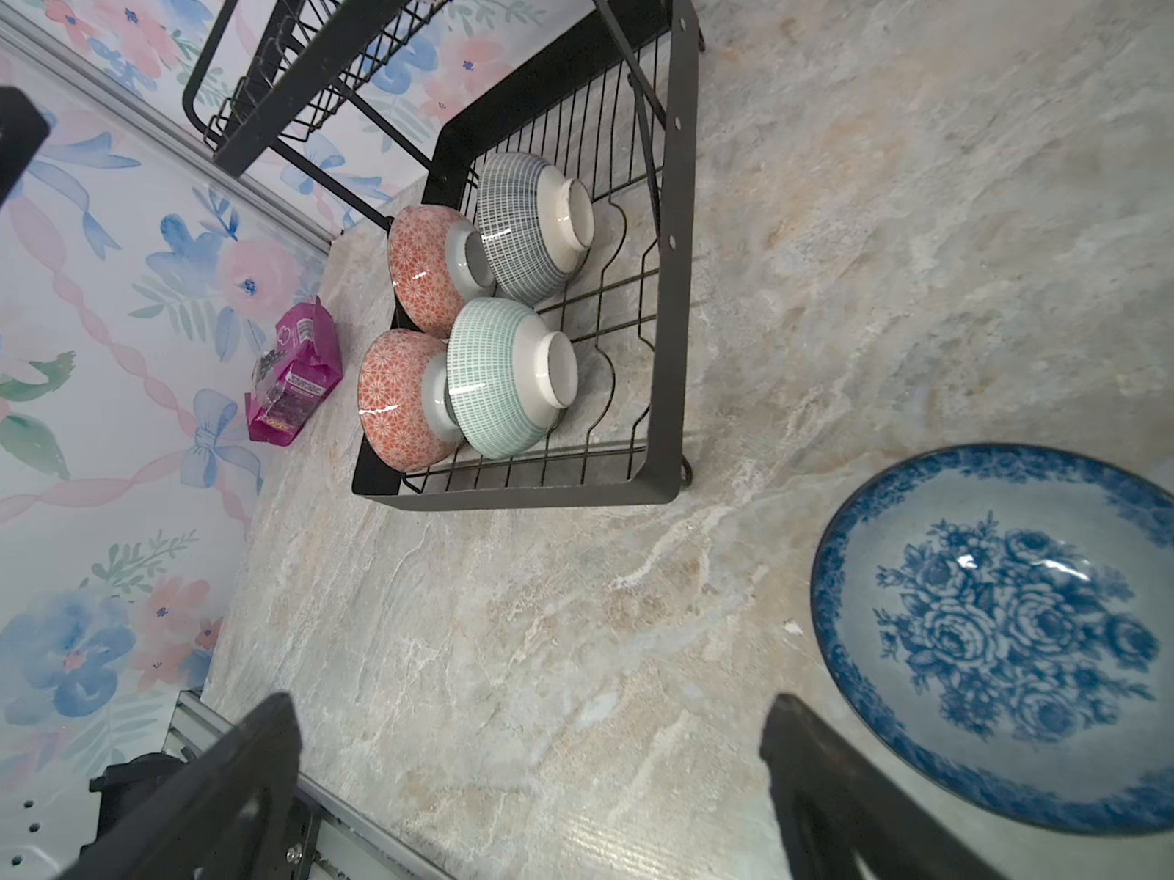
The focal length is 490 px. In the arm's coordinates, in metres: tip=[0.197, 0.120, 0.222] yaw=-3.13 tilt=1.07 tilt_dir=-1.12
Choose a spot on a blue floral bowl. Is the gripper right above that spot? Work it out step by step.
Blue floral bowl: at (1044, 618)
Spot straight below the gripper: (805, 708)
Gap right in the image ≈ 0.097 m
Gap up in the image ≈ 0.032 m
Image right, in the arm's axes = (cos(yaw), sin(yaw)) = (cos(-3.13), sin(-3.13)) = (-1.000, -0.012)
Image up, in the arm's axes = (-sin(yaw), cos(yaw)) = (0.012, -1.000)
Move = gap right × image right + gap up × image up = 0.097 × (-1.000, -0.012) + 0.032 × (0.012, -1.000) = (-0.097, -0.033) m
New position = tip + move = (0.197, 0.120) + (-0.097, -0.033) = (0.100, 0.087) m
Length of the move = √((-0.097)² + (-0.033)²) = 0.102 m
Lined up (within 0.02 m)? 0.102 ≥ 0.02, so no
